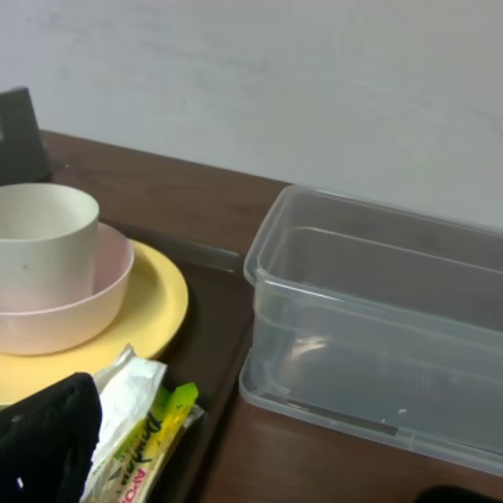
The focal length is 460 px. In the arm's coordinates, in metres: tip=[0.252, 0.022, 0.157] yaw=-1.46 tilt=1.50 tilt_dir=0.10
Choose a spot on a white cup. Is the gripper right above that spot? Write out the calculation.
White cup: pixel (30, 242)
Where the gripper would land: below the picture
Offset right in the picture ~ -0.153 m
Offset up in the picture ~ 0.152 m
Picture right, in the arm's axes = (cos(yaw), sin(yaw)) = (cos(-1.46), sin(-1.46)) = (0.111, -0.994)
Picture up, in the arm's axes = (-sin(yaw), cos(yaw)) = (0.994, 0.111)
Move = offset right * picture right + offset up * picture up = -0.153 * (0.111, -0.994) + 0.152 * (0.994, 0.111) = (0.134, 0.169) m
New position = tip + move = (0.252, 0.022) + (0.134, 0.169) = (0.386, 0.191) m
Length of the move = sqrt(0.134**2 + 0.169**2) = 0.216 m
Lined up (within 0.02 m)? 0.216 >= 0.02, so no
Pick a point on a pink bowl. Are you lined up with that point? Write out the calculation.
Pink bowl: pixel (32, 320)
Where the gripper would land: below the picture
Offset right in the picture ~ -0.154 m
Offset up in the picture ~ 0.143 m
Picture right, in the arm's axes = (cos(yaw), sin(yaw)) = (cos(-1.46), sin(-1.46)) = (0.111, -0.994)
Picture up, in the arm's axes = (-sin(yaw), cos(yaw)) = (0.994, 0.111)
Move = offset right * picture right + offset up * picture up = -0.154 * (0.111, -0.994) + 0.143 * (0.994, 0.111) = (0.125, 0.169) m
New position = tip + move = (0.252, 0.022) + (0.125, 0.169) = (0.377, 0.191) m
Length of the move = sqrt(0.125**2 + 0.169**2) = 0.210 m
Lined up (within 0.02 m)? 0.210 >= 0.02, so no
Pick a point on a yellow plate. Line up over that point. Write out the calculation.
Yellow plate: pixel (161, 310)
Where the gripper would land: below the picture
Offset right in the picture ~ -0.101 m
Offset up in the picture ~ 0.210 m
Picture right, in the arm's axes = (cos(yaw), sin(yaw)) = (cos(-1.46), sin(-1.46)) = (0.111, -0.994)
Picture up, in the arm's axes = (-sin(yaw), cos(yaw)) = (0.994, 0.111)
Move = offset right * picture right + offset up * picture up = -0.101 * (0.111, -0.994) + 0.210 * (0.994, 0.111) = (0.198, 0.124) m
New position = tip + move = (0.252, 0.022) + (0.198, 0.124) = (0.450, 0.146) m
Length of the move = sqrt(0.198**2 + 0.124**2) = 0.234 m
Lined up before the move (within 0.02 m)? 0.234 >= 0.02, so no
